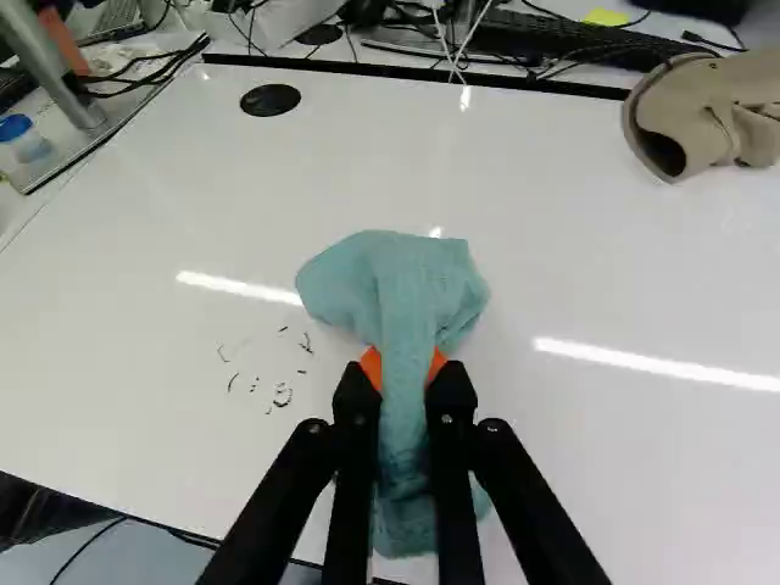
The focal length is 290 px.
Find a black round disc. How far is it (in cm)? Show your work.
Position in the image: (274, 98)
Endpoints: (241, 100), (300, 100)
Size in pixels = 300 − 241 = 59 px
Real size ≈ 8.9 cm
Depth = focal length × real size / size in pixels = 290 × 8.9 / 59 = 43.7 cm
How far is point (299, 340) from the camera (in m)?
0.251
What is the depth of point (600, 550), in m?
0.182
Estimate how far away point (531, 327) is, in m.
0.257
